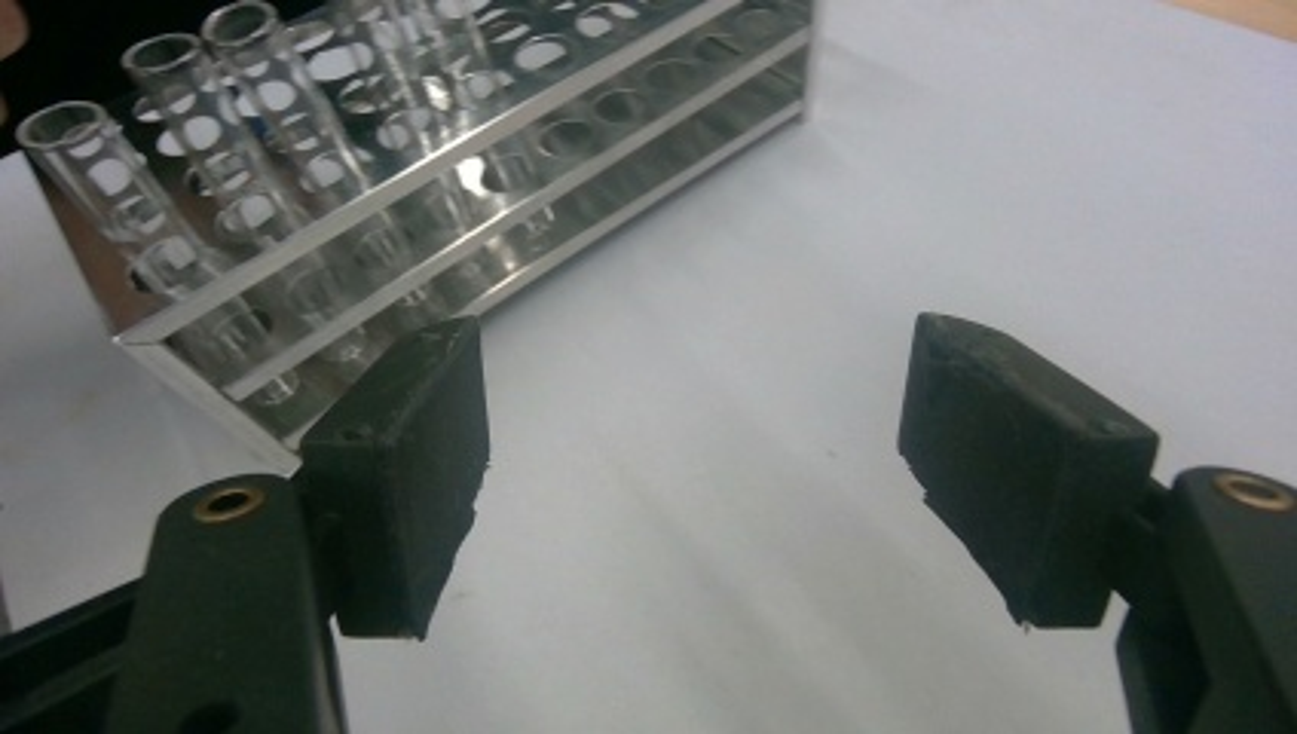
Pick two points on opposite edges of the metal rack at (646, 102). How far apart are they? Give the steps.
True size ≈ 24.2 cm
Edge pixels: (122, 345), (810, 55)
Size in the image = √((810 - 122)² + (345 - 55)²) = 747 px
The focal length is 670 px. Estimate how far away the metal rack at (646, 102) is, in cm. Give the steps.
Depth = focal length · true size / size in the image = 670 · 24.2 / 747 = 21.7 cm
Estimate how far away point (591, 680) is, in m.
0.17
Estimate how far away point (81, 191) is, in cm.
14.2
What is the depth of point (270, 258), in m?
0.16
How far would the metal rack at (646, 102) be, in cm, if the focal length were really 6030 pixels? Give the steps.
Depth = focal length · true size / size in the image = 6030 · 24.2 / 747 = 195.3 cm
